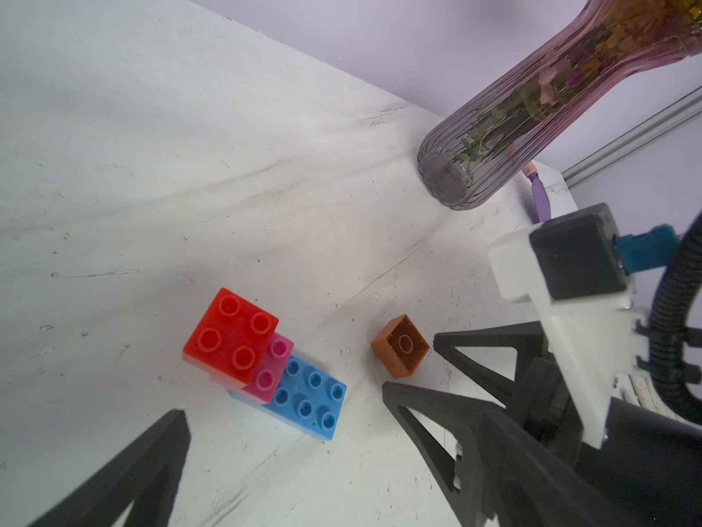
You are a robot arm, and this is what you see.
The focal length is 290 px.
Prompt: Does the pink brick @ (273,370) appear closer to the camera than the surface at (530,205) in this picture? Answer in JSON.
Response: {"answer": true}

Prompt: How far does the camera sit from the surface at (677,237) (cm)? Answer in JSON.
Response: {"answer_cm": 11.3}

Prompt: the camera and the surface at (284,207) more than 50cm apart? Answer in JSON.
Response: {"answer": false}

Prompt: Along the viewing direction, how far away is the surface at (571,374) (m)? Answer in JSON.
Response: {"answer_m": 0.134}

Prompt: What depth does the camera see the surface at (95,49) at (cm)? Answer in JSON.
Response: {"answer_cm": 20.9}

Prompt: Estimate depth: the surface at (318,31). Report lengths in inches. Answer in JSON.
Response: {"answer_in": 13.1}

